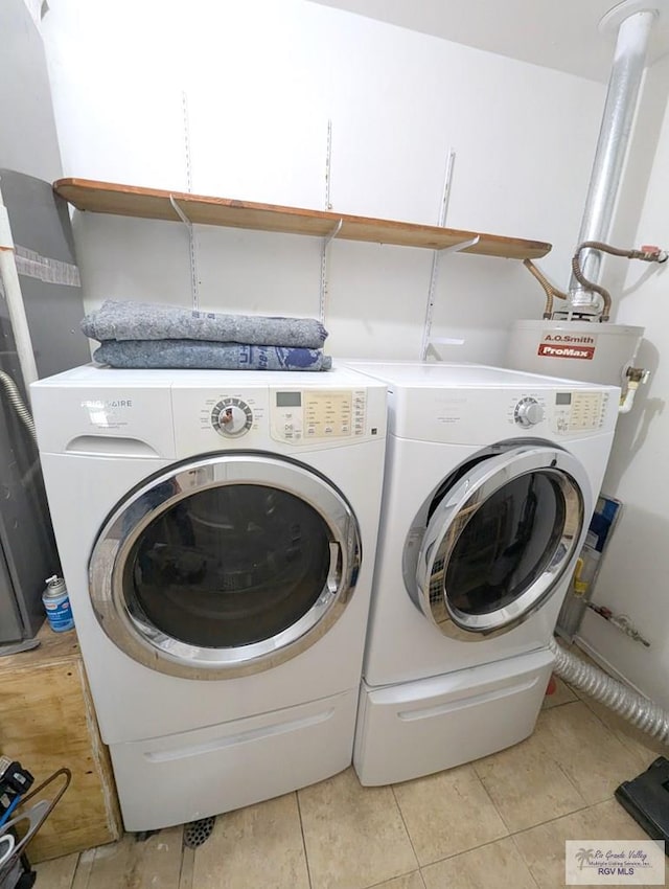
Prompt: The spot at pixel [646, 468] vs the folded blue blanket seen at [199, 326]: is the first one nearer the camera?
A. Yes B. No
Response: B. No

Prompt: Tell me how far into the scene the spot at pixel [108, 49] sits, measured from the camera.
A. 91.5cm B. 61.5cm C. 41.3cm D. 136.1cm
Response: D. 136.1cm

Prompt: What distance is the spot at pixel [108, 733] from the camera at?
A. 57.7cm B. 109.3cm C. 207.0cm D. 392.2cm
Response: B. 109.3cm

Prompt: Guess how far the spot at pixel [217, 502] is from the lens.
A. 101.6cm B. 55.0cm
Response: A. 101.6cm

